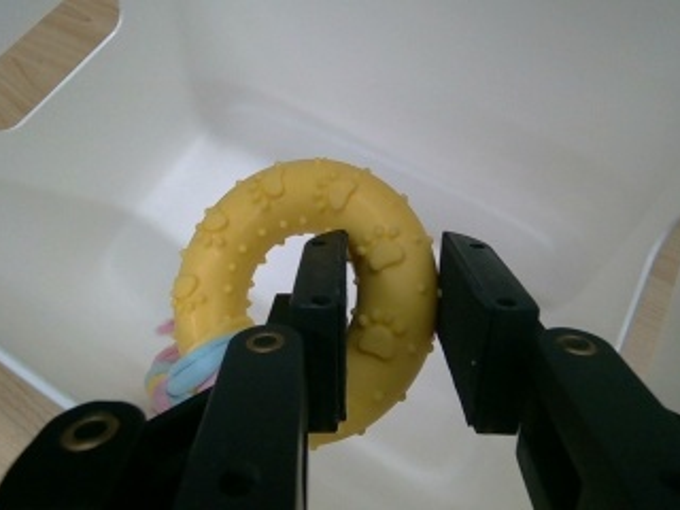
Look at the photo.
<question>Does the spot at pixel (120, 192) lie farther from the camera than the white bin at (564, 128)? Return JSON.</question>
<answer>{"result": true}</answer>
<question>What's the camera depth reading for the spot at pixel (672, 188) in millimetres? No need to be exact. Return JSON.</question>
<answer>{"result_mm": 163}</answer>
<question>The spot at pixel (334, 202) — depth in millimetres? No need to be exact. Return JSON.</question>
<answer>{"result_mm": 109}</answer>
<question>is the spot at pixel (574, 117) nearer to camera compared to the spot at pixel (436, 434)
Return JSON.</question>
<answer>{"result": true}</answer>
<question>Give the depth of the spot at pixel (553, 134) relative to the camera. In millimetres, please. No need to be exact. Return JSON.</question>
<answer>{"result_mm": 200}</answer>
